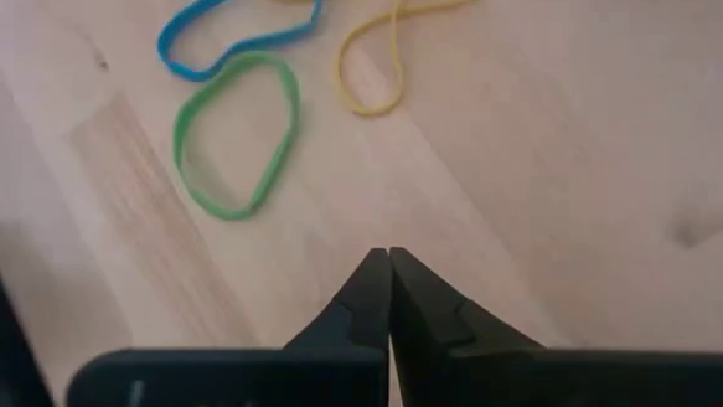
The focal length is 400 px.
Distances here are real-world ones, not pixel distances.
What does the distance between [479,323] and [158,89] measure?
0.527 ft

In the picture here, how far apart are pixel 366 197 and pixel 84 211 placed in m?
0.121

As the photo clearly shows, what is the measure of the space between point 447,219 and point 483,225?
1.2 cm

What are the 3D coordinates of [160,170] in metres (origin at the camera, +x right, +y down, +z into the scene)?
(-0.083, -0.014, 0.163)

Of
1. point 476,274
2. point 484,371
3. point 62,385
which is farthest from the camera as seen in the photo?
point 62,385

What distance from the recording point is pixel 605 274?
5.27 inches

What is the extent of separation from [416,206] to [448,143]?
2.6cm

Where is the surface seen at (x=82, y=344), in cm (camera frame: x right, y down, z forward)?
(-11.5, 5.8, 16.1)

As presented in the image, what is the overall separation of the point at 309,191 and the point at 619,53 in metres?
0.119

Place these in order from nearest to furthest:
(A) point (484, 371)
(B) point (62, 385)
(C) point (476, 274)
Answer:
(A) point (484, 371) < (C) point (476, 274) < (B) point (62, 385)

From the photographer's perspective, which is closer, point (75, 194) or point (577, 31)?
point (577, 31)

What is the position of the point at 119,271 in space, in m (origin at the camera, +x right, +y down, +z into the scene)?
(-0.099, 0.028, 0.161)

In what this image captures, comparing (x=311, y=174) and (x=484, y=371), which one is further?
(x=311, y=174)

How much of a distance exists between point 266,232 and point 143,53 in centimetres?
9.7

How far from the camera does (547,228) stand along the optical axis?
138mm

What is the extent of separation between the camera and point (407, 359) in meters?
0.085

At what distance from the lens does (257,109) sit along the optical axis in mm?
159

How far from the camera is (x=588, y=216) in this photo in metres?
0.137

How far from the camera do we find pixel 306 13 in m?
0.160

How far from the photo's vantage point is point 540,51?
0.145 m

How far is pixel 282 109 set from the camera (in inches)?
6.20

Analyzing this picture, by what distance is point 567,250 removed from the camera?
0.447ft
